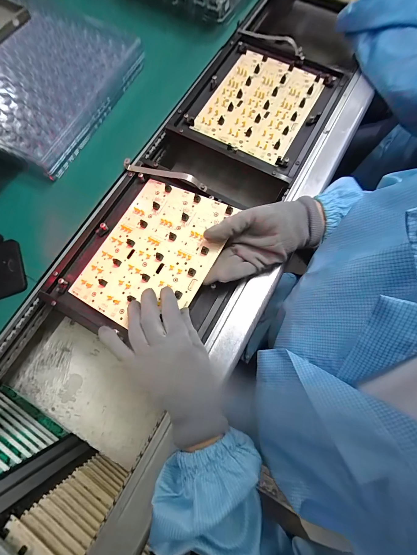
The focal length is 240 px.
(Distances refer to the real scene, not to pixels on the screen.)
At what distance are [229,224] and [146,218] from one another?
0.137 m

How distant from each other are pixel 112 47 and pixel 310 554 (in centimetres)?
74.7

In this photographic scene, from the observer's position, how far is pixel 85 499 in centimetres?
43.7

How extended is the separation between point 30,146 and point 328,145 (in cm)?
46.6

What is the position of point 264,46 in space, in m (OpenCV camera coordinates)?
(0.102, -0.426, 0.473)

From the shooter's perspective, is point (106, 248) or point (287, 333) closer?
point (287, 333)

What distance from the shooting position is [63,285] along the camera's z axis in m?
0.339

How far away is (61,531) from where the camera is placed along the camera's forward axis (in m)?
0.357

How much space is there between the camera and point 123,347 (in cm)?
27.2

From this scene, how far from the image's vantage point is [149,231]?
358mm

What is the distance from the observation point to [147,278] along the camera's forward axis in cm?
32.8

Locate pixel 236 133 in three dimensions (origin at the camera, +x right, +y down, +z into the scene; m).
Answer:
(0.047, -0.242, 0.425)

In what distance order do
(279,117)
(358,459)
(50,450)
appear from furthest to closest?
(50,450) > (279,117) > (358,459)

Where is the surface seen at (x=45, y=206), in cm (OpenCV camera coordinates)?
(-28.7, -12.4, 42.2)

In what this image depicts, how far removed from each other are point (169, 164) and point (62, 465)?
24.83 inches

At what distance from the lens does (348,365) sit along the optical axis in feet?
0.690

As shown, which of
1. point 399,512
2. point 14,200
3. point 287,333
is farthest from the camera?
point 14,200

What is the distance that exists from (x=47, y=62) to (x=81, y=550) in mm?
771

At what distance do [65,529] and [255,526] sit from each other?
34.4 centimetres

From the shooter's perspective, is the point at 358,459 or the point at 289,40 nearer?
the point at 358,459

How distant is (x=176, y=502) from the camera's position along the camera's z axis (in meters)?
0.227

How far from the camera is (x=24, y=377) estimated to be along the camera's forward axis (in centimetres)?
40.0
